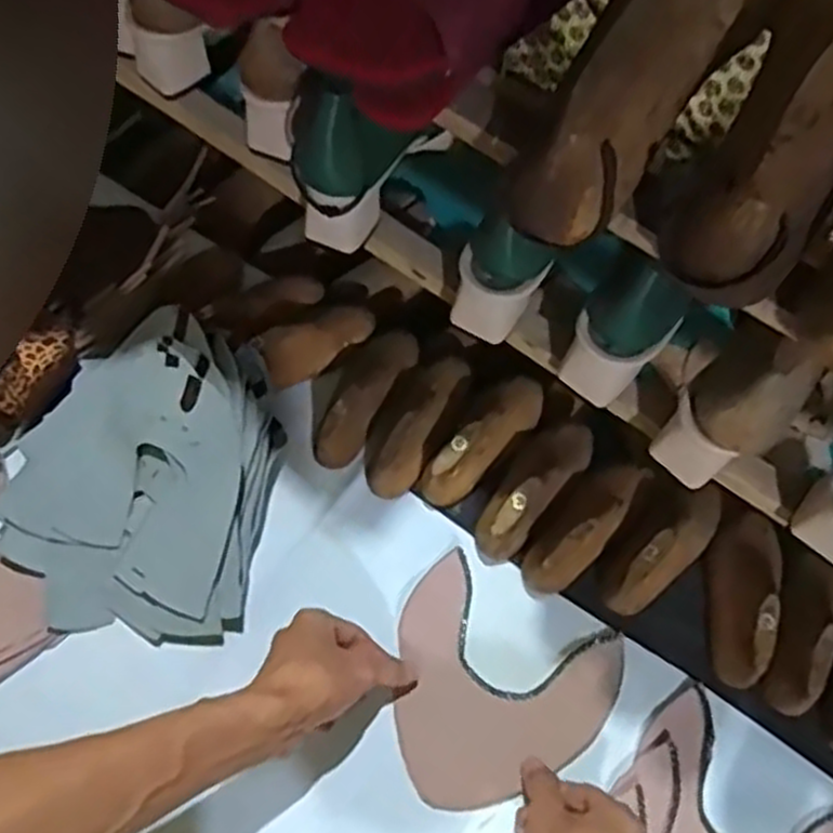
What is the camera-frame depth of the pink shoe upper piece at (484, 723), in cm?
61.2
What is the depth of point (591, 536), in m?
0.621
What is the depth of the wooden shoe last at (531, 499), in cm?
65.6
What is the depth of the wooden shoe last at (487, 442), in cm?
67.0
